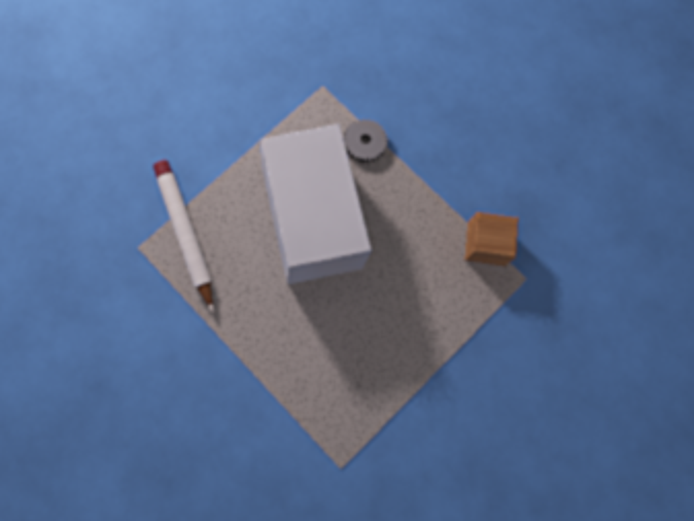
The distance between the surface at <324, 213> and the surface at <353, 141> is 11.1 cm.
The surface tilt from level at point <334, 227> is 0°.
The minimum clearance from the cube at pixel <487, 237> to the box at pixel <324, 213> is 9.2 cm.
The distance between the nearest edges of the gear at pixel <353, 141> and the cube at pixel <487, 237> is 9.9 cm.
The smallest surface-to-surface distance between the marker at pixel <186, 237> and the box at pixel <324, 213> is 6.5 cm.
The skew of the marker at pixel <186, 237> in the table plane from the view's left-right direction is 68°.
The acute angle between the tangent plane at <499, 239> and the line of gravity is 90°.
